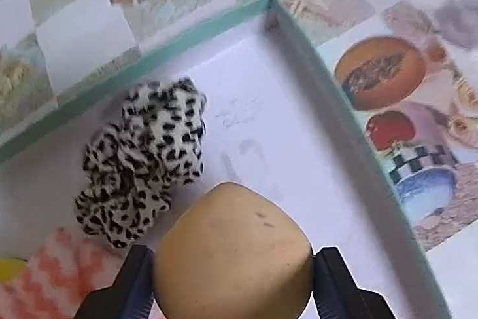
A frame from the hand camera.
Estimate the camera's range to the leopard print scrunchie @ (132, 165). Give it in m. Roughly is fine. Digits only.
0.19
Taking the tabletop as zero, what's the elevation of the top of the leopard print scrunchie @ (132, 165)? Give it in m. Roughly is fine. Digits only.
0.05
